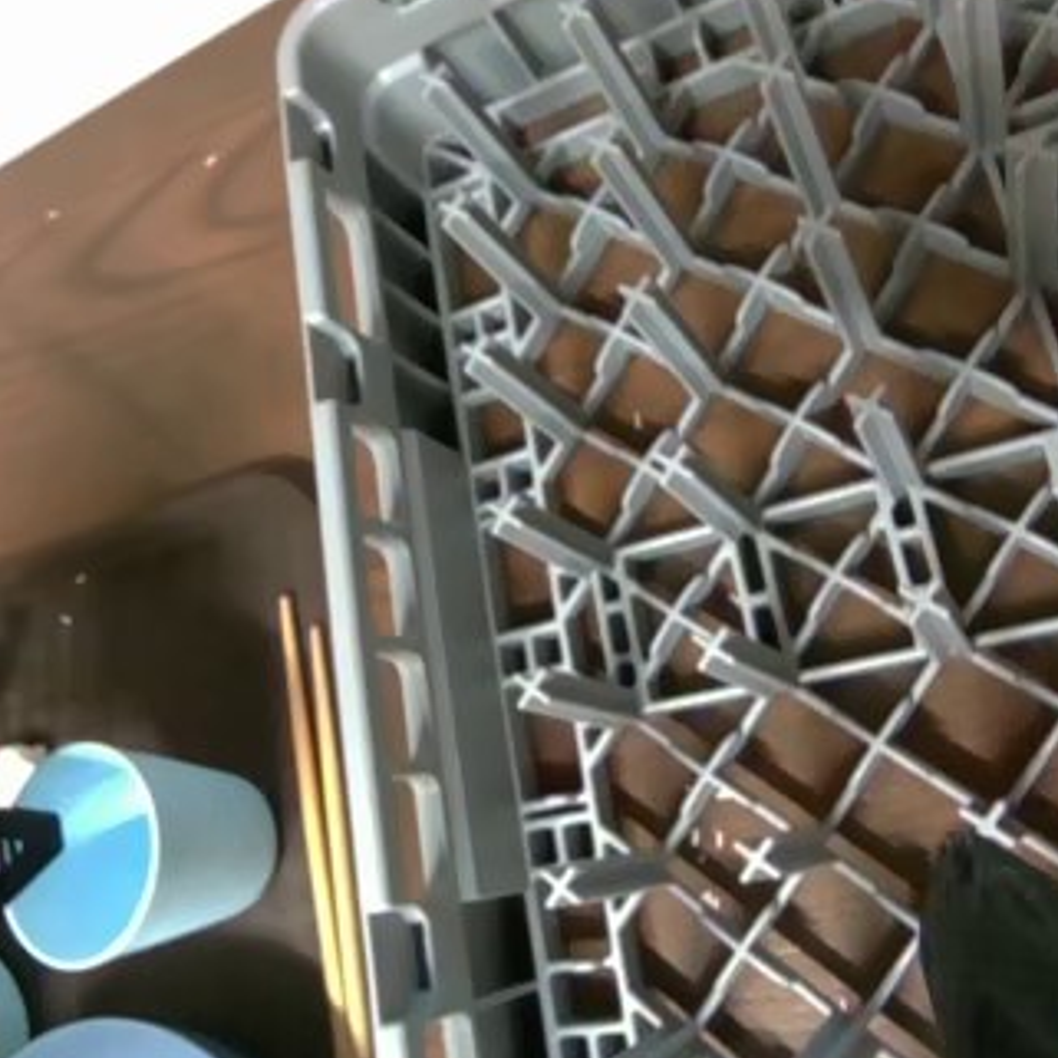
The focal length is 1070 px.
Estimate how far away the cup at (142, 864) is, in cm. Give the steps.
True span ~ 6.6 cm
Edges: (132, 952), (155, 756)
Span in pixels = sqrt((155 - 132)**2 + (952 - 756)**2) = 197 px
Distance from the camera = focal length * true span / span in pixels = 1070 * 6.6 / 197 = 35.8 cm
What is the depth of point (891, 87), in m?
0.367
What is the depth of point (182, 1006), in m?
0.440
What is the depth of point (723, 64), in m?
0.396
